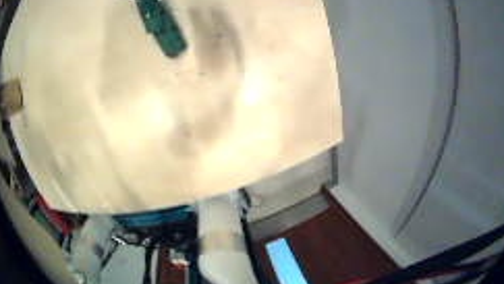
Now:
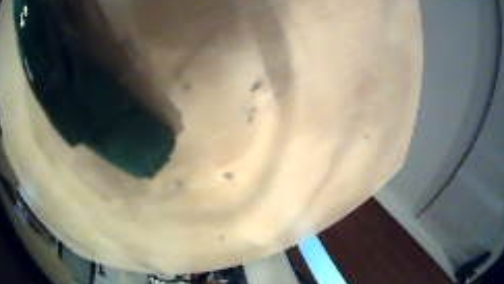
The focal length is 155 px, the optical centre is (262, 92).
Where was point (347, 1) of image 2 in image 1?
[259, 12]
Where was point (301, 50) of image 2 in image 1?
[237, 28]
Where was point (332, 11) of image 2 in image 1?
[251, 15]
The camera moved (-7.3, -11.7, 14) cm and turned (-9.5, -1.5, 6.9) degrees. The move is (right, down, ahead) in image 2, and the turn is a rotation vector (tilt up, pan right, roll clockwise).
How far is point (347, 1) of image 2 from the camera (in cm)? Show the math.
In image 1: (259, 12)
Lens distortion: too large to triangulate
Estimated depth ≈ 8.5 cm
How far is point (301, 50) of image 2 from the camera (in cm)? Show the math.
In image 1: (237, 28)
Lens distortion: small
With the camera's turn undone = (237, 28) rotated by (9.5, 1.5, -6.9) degrees = (229, 0)
Parallax in x = 229 - 301 = -72 px
Pixels from centre = 229 - 262 = -33 px
Depth = (focal length × move right - pixels from centre × move ahead) / parallax = (155 × (-7.3) - (-33) × 14) / (-72) = (-1131.5 - (-462)) / (-72) = -669.5 / (-72) = 9.3 cm
